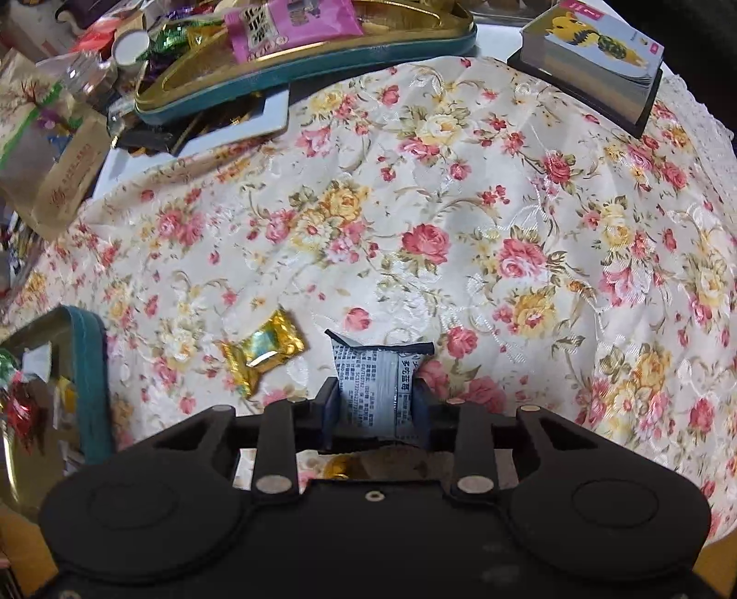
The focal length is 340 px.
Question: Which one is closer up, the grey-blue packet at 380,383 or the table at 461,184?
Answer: the grey-blue packet

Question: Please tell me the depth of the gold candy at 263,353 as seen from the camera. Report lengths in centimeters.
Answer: 18.0 cm

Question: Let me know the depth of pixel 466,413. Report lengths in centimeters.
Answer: 8.8 cm

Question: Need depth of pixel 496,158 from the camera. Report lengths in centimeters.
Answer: 19.3 cm

